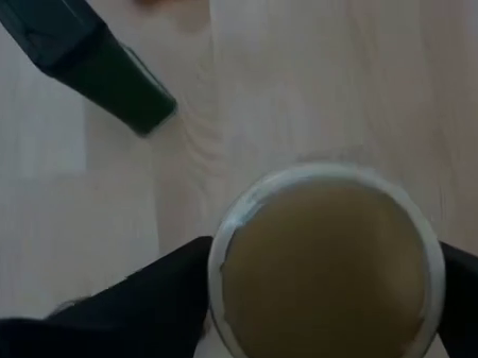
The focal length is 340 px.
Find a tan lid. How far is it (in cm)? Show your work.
Position in the image: (326, 278)
Edge pixels: (208, 272), (444, 272)
Size in the image = 444 - 208 = 236 px
Real size: about 5.7 cm
Depth = focal length * real size / size in the image = 340 * 5.7 / 236 = 8.2 cm
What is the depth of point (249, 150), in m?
0.205
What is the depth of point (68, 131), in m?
0.215
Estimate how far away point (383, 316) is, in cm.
8.1
